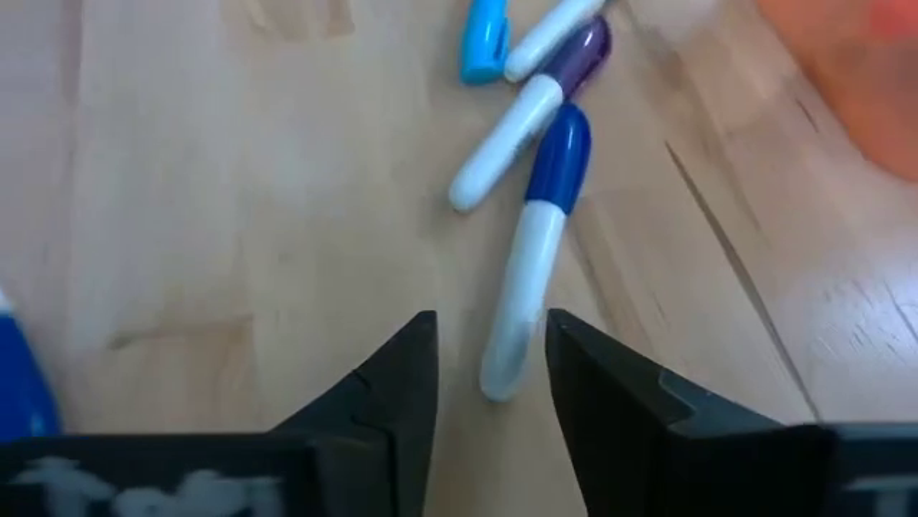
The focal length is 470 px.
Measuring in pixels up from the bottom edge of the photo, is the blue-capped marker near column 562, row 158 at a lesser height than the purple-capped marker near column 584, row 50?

yes

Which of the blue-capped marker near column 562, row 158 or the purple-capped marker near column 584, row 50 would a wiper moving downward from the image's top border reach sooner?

the purple-capped marker

